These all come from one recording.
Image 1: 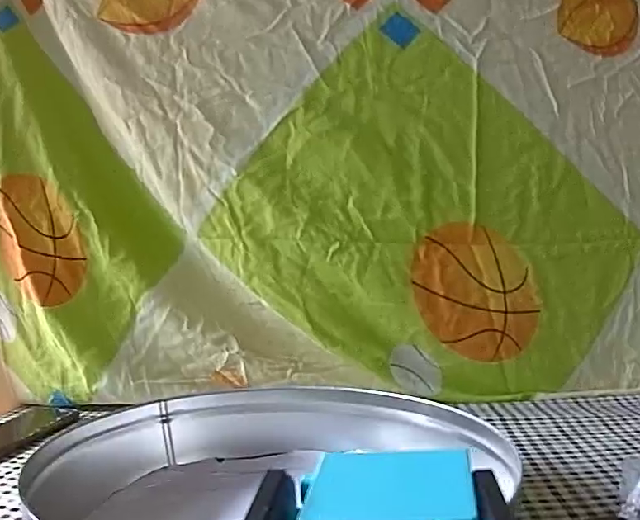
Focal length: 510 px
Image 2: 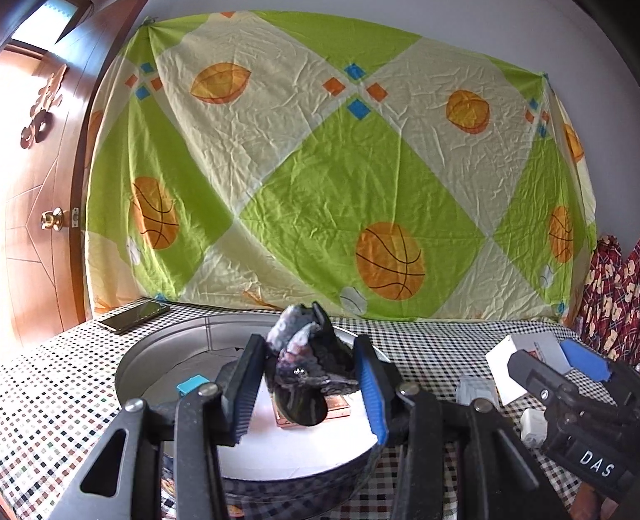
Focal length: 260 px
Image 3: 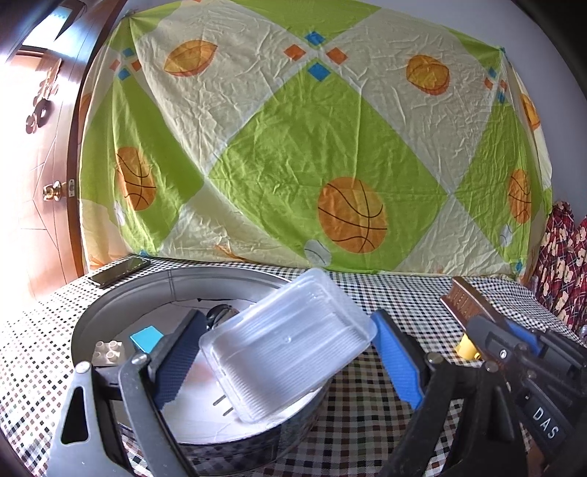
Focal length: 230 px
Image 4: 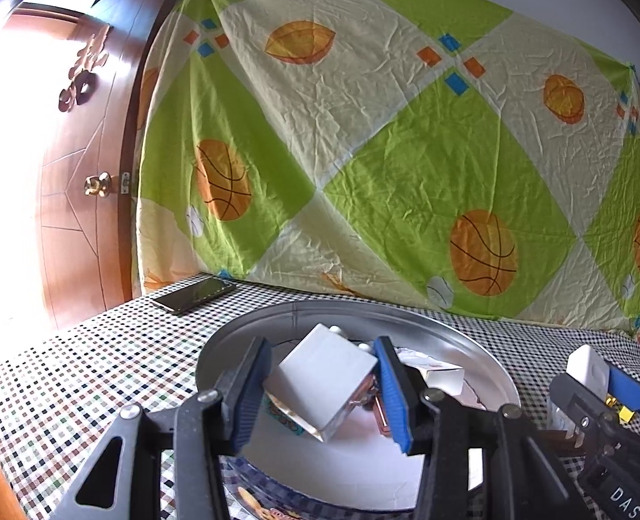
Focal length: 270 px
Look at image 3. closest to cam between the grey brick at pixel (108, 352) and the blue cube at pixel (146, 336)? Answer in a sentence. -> It's the grey brick.
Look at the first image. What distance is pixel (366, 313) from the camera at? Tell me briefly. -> Roughly 0.554 metres.
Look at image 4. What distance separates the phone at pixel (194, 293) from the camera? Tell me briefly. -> Looks like 0.447 metres.
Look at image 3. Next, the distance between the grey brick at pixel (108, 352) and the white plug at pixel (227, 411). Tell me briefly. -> Straight line: 0.121 metres.
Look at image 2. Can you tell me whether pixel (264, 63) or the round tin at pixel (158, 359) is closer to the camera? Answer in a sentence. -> That would be the round tin at pixel (158, 359).
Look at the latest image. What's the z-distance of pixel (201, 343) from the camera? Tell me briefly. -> 0.310 metres from the camera.
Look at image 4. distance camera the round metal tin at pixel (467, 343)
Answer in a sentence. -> That's 0.248 metres.
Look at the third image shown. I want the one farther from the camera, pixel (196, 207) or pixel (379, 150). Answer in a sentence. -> I think pixel (196, 207).
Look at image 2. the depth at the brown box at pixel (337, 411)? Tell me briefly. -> 0.218 metres or so.
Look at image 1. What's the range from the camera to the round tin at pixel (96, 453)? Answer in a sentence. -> I'd estimate 0.303 metres.
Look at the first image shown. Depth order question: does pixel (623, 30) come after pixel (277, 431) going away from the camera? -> yes
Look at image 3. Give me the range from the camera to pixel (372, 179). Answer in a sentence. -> It's roughly 0.412 metres from the lens.
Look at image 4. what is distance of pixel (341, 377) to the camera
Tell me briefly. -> Roughly 0.097 metres.
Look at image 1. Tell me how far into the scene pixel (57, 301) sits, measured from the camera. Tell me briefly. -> Estimated at 0.540 metres.
